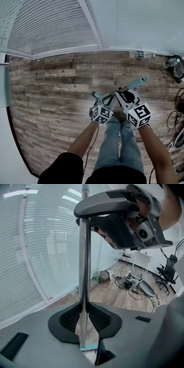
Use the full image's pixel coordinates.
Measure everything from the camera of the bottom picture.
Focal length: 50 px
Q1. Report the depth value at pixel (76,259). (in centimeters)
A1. 66.0

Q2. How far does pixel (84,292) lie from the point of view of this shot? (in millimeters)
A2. 99

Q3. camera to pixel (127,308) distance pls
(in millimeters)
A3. 647

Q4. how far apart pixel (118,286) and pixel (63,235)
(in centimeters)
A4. 118.0

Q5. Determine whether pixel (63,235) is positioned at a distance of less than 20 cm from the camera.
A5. Nope

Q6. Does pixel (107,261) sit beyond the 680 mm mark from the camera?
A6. Yep

